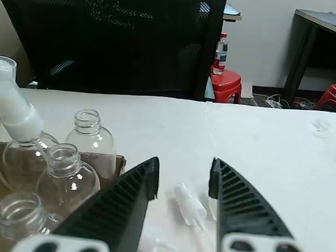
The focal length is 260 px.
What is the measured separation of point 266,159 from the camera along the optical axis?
348 mm

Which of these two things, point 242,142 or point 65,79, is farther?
point 65,79

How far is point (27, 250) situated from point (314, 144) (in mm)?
398

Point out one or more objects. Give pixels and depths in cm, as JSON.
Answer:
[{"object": "black chair", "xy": [129, 37], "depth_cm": 53.6}]

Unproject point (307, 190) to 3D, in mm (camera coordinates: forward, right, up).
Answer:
(306, 160, -74)

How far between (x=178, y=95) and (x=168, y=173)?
32.4 centimetres

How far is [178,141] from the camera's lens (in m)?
0.368

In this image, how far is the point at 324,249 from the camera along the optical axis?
245 millimetres

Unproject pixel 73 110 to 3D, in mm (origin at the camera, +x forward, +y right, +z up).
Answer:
(417, -150, 23)

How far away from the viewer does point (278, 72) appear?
1.690 m

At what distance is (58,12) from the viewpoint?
508 mm

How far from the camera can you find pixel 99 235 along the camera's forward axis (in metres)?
0.083

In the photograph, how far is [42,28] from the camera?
1.740 ft

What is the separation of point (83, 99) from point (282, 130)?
1.074ft

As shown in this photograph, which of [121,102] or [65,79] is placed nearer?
[121,102]

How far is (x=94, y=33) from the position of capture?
0.532m

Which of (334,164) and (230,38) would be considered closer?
(334,164)

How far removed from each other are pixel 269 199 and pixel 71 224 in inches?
10.00
